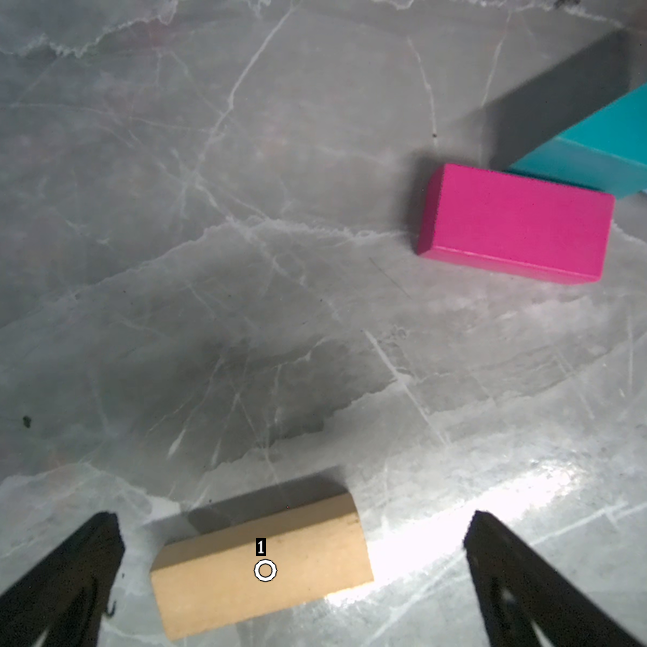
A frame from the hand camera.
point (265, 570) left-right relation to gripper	left
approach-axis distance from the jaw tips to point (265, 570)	1.4 cm
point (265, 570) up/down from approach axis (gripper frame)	4.1 cm down
